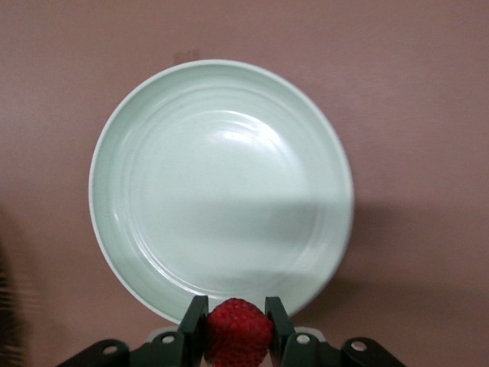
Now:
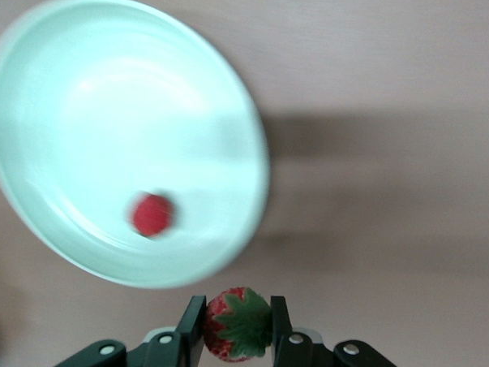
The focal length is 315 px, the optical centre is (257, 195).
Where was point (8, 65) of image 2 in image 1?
[126, 103]
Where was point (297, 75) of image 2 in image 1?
[378, 136]
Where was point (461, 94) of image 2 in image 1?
out of view
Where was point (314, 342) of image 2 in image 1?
on the gripper
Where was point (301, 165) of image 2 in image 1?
[374, 217]
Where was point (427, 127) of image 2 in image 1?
out of view
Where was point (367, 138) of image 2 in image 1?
[440, 197]
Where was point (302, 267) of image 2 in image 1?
[365, 323]
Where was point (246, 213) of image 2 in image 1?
[318, 259]
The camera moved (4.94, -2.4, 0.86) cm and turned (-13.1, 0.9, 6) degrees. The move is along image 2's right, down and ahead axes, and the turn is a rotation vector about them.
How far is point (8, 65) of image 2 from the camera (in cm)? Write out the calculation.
Match in image 1: (126, 103)
Lens distortion: small
With the camera's turn undone = (126, 103) rotated by (13.1, -0.9, -6) degrees = (93, 34)
Parallax in x = 93 - 8 = 85 px
Pixels from centre = 93 - 257 = -164 px
Depth = (focal length * move right - pixels from centre * move ahead) / parallax = (315 * 4.94 - (-164) * 0.86) / 85 = (1556.1 - (-141.04)) / 85 = 1697.14 / 85 = 20.0 cm
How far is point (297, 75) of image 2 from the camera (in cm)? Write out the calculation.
Match in image 1: (378, 136)
Lens distortion: small
With the camera's turn undone = (378, 136) rotated by (13.1, -0.9, -6) degrees = (370, 44)
Parallax in x = 370 - 297 = 73 px
Pixels from centre = 370 - 257 = 113 px
Depth = (focal length * move right - pixels from centre * move ahead) / parallax = (315 * 4.94 - 113 * 0.86) / 73 = (1556.1 - 97.18) / 73 = 1458.92 / 73 = 20.0 cm
